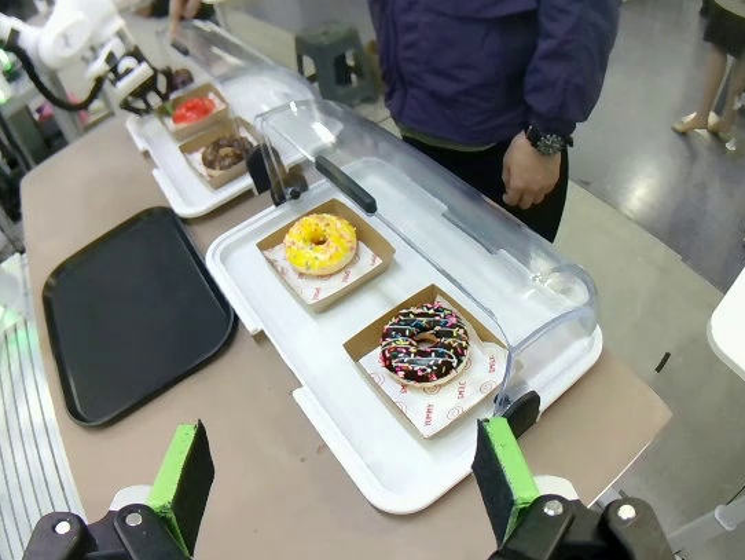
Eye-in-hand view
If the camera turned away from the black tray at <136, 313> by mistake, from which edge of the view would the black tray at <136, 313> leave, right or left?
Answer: left
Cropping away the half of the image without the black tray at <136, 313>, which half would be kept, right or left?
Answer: left
